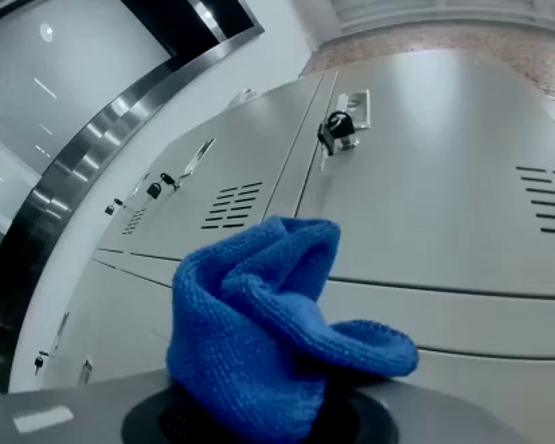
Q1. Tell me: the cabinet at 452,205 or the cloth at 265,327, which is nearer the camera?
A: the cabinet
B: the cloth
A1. B

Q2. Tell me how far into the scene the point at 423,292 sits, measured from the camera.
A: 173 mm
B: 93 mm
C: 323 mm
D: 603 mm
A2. B

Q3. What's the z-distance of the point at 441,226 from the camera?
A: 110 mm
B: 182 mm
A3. A

